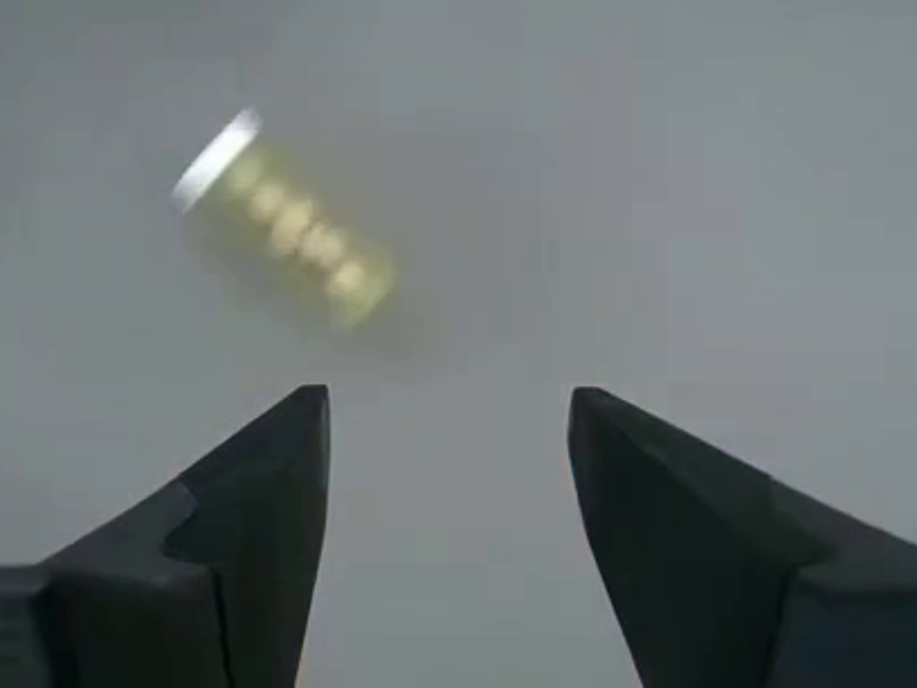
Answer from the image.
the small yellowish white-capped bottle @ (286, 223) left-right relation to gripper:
left
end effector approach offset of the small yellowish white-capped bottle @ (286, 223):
133 mm
